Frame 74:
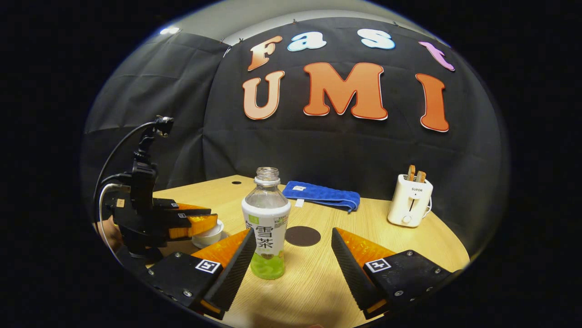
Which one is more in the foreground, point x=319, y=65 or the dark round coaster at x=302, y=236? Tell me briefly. Should be the dark round coaster at x=302, y=236.
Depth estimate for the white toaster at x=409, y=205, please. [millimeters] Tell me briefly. Its depth is about 321 mm.
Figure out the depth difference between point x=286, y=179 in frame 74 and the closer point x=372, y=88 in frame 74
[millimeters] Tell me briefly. Point x=286, y=179 in frame 74 sits 291 mm further back.
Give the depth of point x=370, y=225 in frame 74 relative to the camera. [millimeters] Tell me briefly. Roughly 386 mm.
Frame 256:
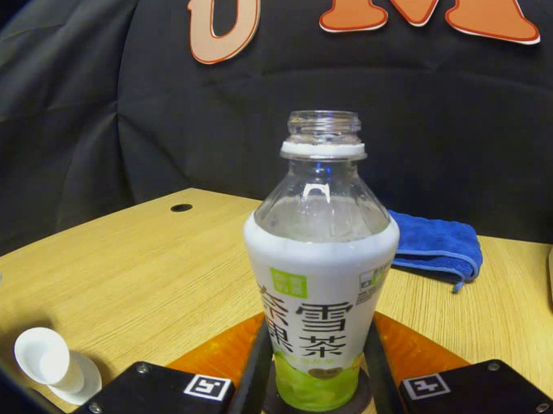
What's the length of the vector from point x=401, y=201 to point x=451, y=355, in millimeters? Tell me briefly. approx 364 mm
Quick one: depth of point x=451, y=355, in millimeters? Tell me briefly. Close to 74 mm.
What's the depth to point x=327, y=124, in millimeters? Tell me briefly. It's 81 mm away.
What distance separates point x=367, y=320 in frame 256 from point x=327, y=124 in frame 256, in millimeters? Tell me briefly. It comes to 86 mm.
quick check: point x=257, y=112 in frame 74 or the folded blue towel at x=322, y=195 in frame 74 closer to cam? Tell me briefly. the folded blue towel at x=322, y=195 in frame 74
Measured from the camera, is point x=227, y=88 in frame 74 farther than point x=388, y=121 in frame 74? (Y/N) Y
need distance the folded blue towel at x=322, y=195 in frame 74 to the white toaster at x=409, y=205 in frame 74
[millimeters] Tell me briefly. Around 346 mm.
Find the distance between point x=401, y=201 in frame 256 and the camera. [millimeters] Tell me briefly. Somewhere near 401 mm.
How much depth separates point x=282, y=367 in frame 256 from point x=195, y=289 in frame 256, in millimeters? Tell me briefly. 193 mm more distance.
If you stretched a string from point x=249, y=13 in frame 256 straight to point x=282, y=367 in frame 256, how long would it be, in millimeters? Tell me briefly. The distance is about 623 mm.
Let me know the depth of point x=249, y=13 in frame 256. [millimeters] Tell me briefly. I'd say 394 mm.
